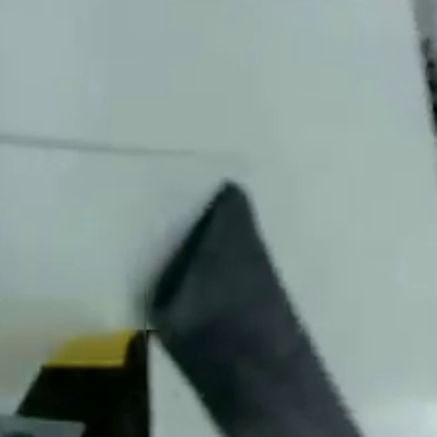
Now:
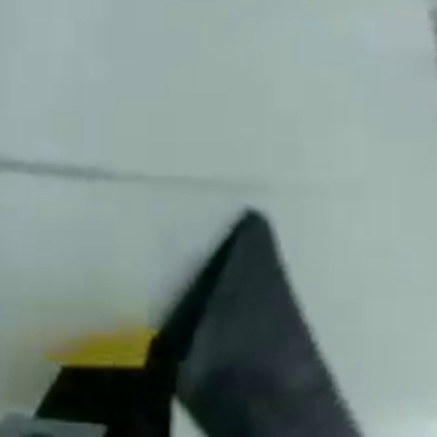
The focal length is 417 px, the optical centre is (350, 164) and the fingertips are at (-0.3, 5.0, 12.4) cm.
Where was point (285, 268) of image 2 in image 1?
[264, 238]
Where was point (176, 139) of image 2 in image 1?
[159, 119]
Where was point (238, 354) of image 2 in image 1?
[222, 307]
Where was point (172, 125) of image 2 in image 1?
[155, 107]
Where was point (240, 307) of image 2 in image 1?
[221, 268]
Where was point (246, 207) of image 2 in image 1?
[225, 180]
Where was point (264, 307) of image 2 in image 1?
[245, 269]
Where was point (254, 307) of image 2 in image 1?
[235, 268]
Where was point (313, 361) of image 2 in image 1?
[296, 332]
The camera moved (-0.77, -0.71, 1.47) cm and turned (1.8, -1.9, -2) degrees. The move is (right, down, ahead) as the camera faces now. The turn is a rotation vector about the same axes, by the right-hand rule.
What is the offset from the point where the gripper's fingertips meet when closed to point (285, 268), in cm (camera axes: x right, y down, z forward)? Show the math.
Match in image 1: (264, 238)
Lens distortion: small
Without the rotation = (264, 238) rotated by (-1.8, 1.9, 2) degrees = (275, 248)
Shift in y = 248 - 268 = -20 px
Pixels from centre = 248 - 164 = 84 px
Depth = (focal length * move down - pixels from centre * move ahead) / shift = (417 * (-0.71) - 84 * 1.47) / (-20) = (-296.07 - 123.48) / (-20) = -419.55 / (-20) = 21.0 cm
Right of the camera ~ -3.3 cm
Down from the camera ~ 5.4 cm
Offset = (right, down, depth) - fingertips = (-3.3, 5.4, 21.0) - (-0.3, 5.0, 12.4) = (-3.0, 0.4, 8.6) cm
Between the fingers? no
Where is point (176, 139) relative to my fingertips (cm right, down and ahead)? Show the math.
Match in image 1: (159, 119)
Lens distortion: too large to triangulate
Depth by eye ~ 14.1 cm
Right of the camera ~ -6.3 cm
Down from the camera ~ -0.9 cm
Offset = (right, down, depth) - fingertips = (-6.3, -0.9, 14.1) - (-0.3, 5.0, 12.4) = (-6.0, -5.9, 1.7) cm
Between the fingers? no
